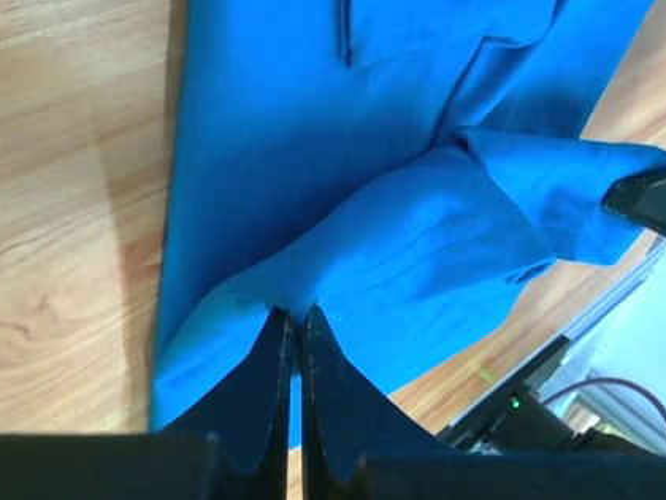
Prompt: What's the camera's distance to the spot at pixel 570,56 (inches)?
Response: Approximately 9.7 in

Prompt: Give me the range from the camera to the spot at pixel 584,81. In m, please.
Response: Approximately 0.264 m

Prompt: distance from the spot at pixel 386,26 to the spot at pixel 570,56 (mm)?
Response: Approximately 117 mm

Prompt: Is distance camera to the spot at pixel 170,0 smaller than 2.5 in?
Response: No

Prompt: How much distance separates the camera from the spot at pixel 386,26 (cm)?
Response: Approximately 16.1 cm

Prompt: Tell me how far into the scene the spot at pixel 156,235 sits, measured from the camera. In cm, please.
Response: Approximately 16.7 cm

